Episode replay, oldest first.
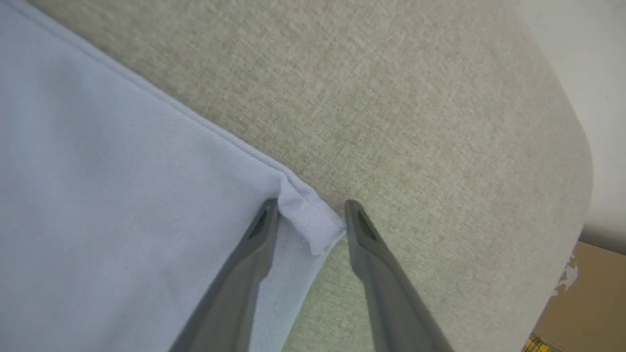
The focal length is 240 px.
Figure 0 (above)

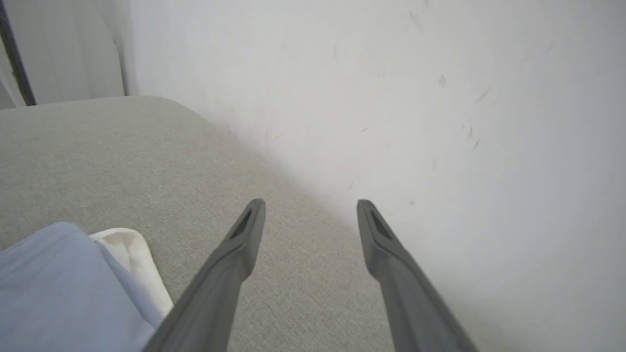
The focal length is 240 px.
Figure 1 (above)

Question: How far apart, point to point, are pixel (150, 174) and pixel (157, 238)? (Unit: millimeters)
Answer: 136mm.

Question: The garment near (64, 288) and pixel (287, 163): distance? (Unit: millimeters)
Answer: 491mm.

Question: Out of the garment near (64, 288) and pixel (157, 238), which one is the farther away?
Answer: Pixel (157, 238).

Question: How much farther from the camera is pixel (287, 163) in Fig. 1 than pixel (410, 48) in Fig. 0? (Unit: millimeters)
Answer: 531mm.

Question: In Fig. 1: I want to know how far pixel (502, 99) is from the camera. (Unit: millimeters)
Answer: 349mm.

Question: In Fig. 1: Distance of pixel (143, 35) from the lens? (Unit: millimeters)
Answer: 848mm.

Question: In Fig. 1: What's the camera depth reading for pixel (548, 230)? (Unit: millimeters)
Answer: 364mm.

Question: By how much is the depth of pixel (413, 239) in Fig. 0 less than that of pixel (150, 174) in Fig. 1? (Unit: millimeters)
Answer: 232mm.

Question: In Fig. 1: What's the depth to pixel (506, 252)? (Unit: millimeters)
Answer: 408mm.

